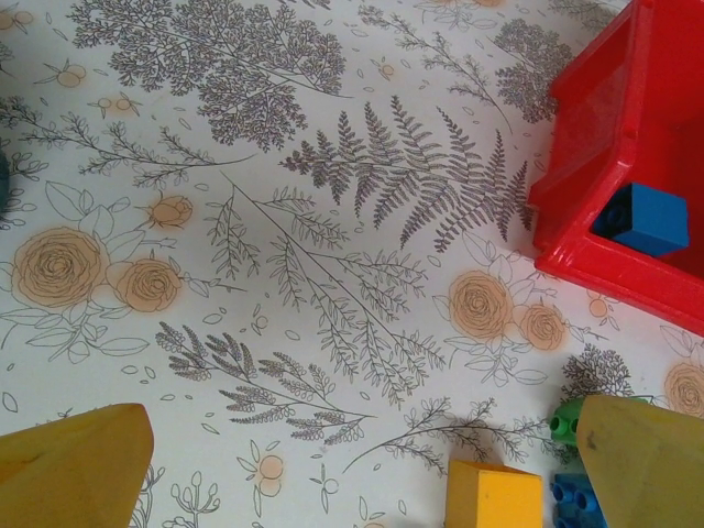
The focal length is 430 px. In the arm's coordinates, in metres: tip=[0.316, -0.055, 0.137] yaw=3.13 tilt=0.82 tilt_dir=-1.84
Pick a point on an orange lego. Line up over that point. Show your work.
Orange lego: at (490, 495)
Spot straight below the gripper: (297, 416)
Error right in the picture ≈ 0.080 m
Error up in the picture ≈ -0.034 m
Picture right, in the arm's axes = (cos(yaw), sin(yaw)) = (cos(3.13), sin(3.13)) = (-1.000, 0.012)
Picture up, in the arm's axes = (-sin(yaw), cos(yaw)) = (-0.012, -1.000)
Move = error right × picture right + error up × picture up = 0.080 × (-1.000, 0.012) + (-0.034) × (-0.012, -1.000) = (-0.080, 0.035) m
New position = tip + move = (0.316, -0.055) + (-0.080, 0.035) = (0.236, -0.020) m
Length of the move = √((-0.080)² + 0.035²) = 0.087 m
Already lined up (within 0.02 m)? 0.087 ≥ 0.02, so no
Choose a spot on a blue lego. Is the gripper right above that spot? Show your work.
Blue lego: at (644, 219)
Spot straight below the gripper: (297, 416)
Error right in the picture ≈ 0.192 m
Error up in the picture ≈ 0.104 m
Picture right, in the arm's axes = (cos(yaw), sin(yaw)) = (cos(3.13), sin(3.13)) = (-1.000, 0.012)
Picture up, in the arm's axes = (-sin(yaw), cos(yaw)) = (-0.012, -1.000)
Move = error right × picture right + error up × picture up = 0.192 × (-1.000, 0.012) + 0.104 × (-0.012, -1.000) = (-0.193, -0.102) m
New position = tip + move = (0.316, -0.055) + (-0.193, -0.102) = (0.123, -0.157) m
Length of the move = √((-0.193)² + (-0.102)²) = 0.218 m
Lined up (within 0.02 m)? 0.218 ≥ 0.02, so no
